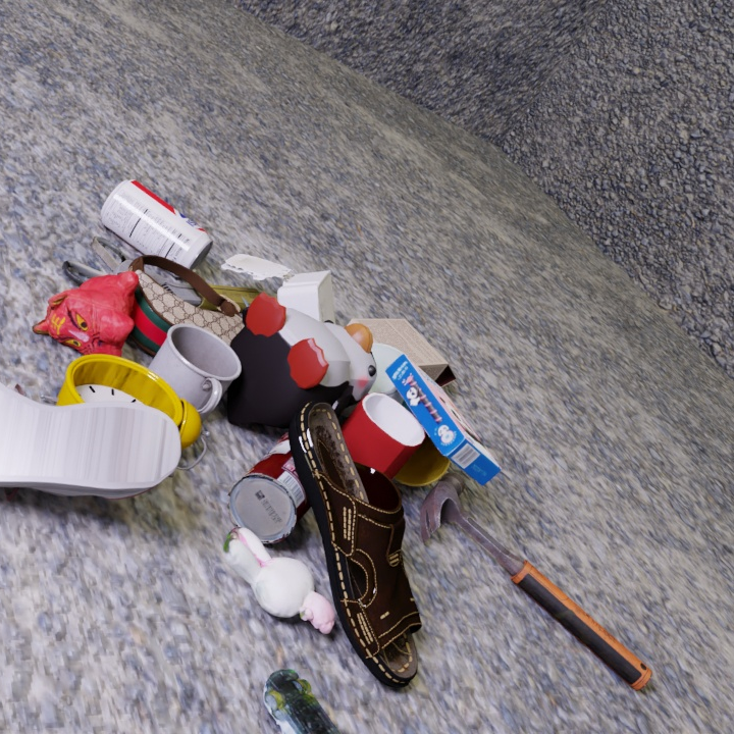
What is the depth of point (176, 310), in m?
1.03
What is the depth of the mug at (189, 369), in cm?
95.0
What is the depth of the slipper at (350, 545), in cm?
84.5
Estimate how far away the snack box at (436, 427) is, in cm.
105.1
